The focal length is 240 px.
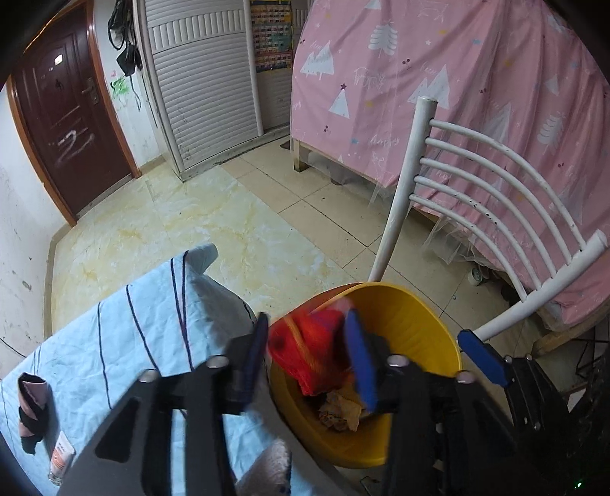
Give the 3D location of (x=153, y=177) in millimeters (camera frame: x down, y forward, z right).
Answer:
(-723, 1645, -1346)

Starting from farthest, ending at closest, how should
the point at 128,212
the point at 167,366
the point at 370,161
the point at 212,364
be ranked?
the point at 128,212 → the point at 370,161 → the point at 167,366 → the point at 212,364

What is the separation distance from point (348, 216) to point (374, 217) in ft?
0.504

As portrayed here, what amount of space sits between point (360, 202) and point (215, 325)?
4.368 feet

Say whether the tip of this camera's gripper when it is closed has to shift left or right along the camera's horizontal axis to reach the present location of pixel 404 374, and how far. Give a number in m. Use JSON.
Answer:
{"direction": "right", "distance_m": 0.035}

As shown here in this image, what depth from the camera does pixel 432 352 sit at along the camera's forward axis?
0.290 metres

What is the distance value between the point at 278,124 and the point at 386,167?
1294 mm

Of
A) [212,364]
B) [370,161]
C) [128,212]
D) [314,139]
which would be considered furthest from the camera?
[128,212]

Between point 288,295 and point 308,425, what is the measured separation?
81.7 centimetres

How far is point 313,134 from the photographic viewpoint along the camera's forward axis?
47.47 inches

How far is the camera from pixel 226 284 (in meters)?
1.054

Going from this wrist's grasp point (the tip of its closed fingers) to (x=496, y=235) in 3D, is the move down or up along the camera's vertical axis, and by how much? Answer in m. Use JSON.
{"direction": "up", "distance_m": 0.139}

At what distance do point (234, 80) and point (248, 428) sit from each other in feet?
6.106

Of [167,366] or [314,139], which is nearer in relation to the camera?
[167,366]

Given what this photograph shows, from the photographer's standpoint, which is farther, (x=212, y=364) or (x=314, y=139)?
(x=314, y=139)

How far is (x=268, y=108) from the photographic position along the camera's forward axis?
165.9 centimetres

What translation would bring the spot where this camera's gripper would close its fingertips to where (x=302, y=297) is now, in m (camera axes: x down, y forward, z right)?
(0.127, 0.886, -0.018)

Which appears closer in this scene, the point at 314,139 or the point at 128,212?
the point at 314,139

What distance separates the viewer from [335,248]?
3.836 feet

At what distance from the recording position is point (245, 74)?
126.9 cm

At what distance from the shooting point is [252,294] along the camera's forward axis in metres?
1.024

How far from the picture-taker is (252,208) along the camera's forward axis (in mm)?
1348

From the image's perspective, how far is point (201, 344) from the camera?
0.153 meters

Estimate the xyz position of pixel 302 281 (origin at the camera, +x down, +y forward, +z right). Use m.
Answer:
(0.095, 1.063, -0.019)

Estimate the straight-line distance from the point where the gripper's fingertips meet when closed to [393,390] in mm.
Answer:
70

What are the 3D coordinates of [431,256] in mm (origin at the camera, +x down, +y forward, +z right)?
(-22, 1117, 665)

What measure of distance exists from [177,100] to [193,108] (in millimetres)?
141
